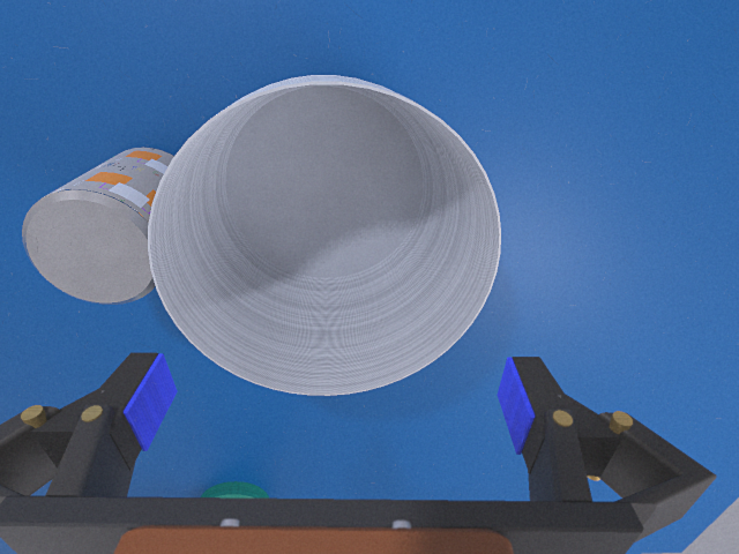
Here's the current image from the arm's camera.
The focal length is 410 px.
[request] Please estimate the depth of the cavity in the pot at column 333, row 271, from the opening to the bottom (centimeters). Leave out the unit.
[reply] 13.4
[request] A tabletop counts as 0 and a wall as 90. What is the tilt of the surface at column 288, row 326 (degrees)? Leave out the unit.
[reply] 86
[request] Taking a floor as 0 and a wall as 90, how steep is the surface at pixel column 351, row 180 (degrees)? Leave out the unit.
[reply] 0
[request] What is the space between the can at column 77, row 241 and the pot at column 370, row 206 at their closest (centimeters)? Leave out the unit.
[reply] 0.5
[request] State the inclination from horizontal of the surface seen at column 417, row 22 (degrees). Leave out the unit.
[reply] 0
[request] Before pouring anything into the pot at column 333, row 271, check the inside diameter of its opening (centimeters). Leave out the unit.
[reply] 18.8
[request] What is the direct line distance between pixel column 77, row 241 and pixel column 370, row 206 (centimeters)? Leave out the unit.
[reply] 20.9
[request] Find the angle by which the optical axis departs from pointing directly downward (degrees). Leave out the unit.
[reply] 31
